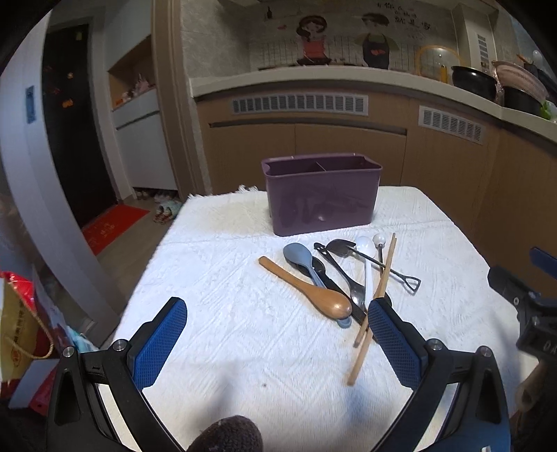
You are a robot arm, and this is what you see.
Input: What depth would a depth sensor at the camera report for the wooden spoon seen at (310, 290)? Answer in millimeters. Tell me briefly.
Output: Close to 246 millimetres.
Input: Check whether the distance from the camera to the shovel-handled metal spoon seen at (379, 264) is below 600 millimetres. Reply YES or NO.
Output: YES.
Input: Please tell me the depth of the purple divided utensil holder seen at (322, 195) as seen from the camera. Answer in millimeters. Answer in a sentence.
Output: I'd say 313 millimetres.
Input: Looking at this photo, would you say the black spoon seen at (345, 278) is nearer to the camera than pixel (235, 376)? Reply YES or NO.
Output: NO.
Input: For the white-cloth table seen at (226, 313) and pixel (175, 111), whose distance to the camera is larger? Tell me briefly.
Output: Pixel (175, 111).
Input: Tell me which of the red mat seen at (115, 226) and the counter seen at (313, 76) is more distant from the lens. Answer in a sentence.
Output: The red mat is further away.
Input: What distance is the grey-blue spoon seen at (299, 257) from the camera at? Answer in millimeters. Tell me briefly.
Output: Looks like 286 millimetres.
